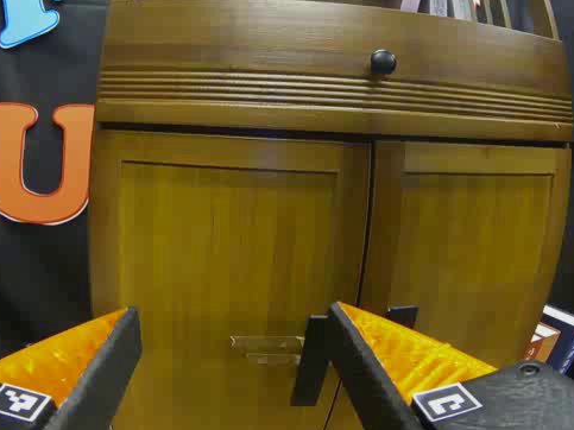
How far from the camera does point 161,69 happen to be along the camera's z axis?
302 mm

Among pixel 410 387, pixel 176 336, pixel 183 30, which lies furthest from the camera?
pixel 176 336

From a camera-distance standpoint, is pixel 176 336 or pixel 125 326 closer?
pixel 125 326

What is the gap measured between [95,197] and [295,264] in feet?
0.651

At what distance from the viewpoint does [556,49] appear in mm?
336

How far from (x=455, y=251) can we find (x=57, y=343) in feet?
1.218

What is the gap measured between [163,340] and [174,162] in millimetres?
208

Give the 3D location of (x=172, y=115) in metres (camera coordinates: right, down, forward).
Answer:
(-0.100, -0.097, 0.309)

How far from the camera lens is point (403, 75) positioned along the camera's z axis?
1.073 feet

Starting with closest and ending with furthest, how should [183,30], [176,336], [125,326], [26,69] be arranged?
[125,326], [183,30], [176,336], [26,69]

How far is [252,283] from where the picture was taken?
0.356 meters

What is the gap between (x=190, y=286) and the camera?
35.0 centimetres

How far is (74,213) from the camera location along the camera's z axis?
707 mm

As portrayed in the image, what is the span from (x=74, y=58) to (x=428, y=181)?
2.467 feet

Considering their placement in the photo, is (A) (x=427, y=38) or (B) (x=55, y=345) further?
(A) (x=427, y=38)

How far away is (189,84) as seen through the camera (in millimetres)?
308

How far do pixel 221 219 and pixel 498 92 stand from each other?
0.319 metres

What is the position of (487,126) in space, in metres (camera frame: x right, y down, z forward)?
(0.207, -0.090, 0.339)

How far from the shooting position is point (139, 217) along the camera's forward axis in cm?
32.8

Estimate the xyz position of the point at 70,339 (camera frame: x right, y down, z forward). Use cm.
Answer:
(-7.3, 5.4, 11.3)

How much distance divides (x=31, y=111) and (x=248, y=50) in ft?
2.004

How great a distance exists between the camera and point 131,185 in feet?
1.051

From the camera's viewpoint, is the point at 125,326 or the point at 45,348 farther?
the point at 125,326
